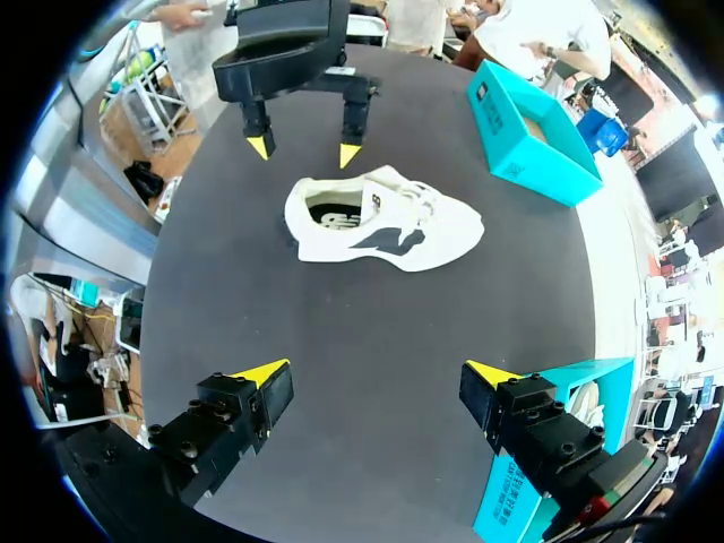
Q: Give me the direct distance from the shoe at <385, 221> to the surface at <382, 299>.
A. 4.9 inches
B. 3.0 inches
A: A.
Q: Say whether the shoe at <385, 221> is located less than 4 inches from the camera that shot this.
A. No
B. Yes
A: A.
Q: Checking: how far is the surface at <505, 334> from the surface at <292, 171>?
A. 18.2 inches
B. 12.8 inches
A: A.
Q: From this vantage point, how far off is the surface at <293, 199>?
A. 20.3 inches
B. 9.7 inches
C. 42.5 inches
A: B.
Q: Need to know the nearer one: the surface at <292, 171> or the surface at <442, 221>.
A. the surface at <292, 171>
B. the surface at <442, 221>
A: B.
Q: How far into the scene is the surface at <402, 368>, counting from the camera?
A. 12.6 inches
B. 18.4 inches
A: A.
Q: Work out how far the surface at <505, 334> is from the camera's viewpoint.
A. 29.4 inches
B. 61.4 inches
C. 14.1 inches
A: C.
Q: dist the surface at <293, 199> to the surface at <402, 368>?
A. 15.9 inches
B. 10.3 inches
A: B.
